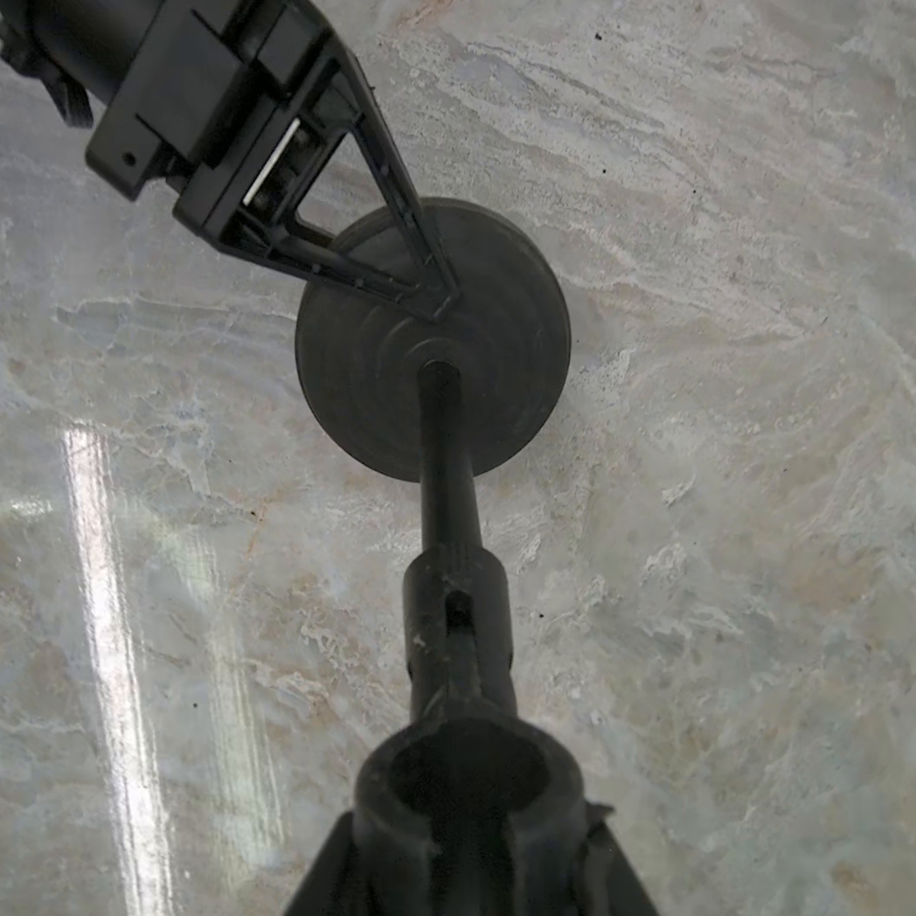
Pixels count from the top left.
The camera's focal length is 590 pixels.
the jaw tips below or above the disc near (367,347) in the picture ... below
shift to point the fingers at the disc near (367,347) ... left 4 cm and up 4 cm
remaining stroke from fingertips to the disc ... 16 cm
